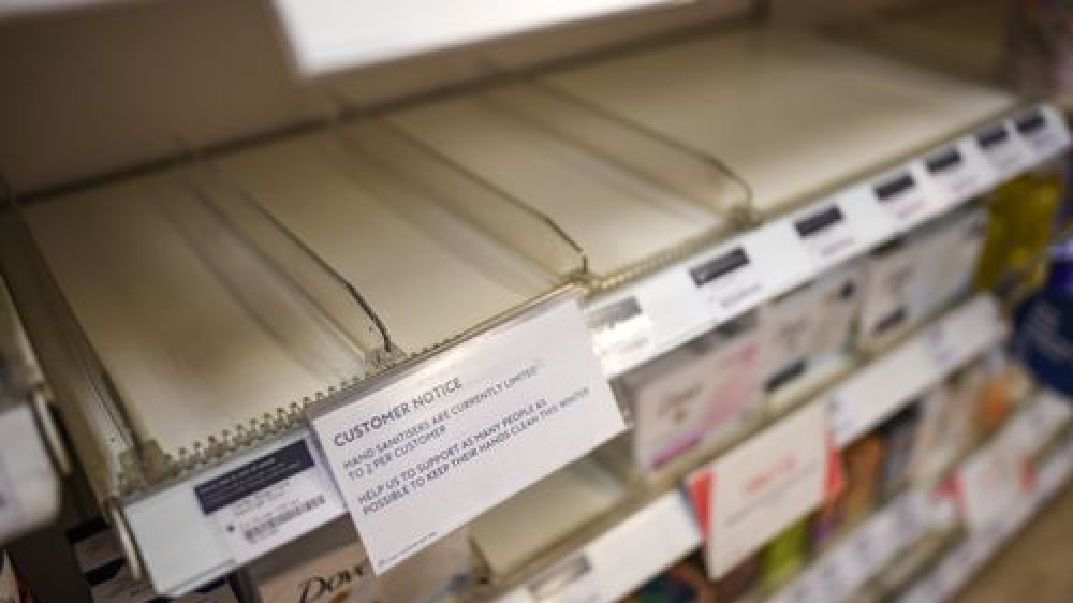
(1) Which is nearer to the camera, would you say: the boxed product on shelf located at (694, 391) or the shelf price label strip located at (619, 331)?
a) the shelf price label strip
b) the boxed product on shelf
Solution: a
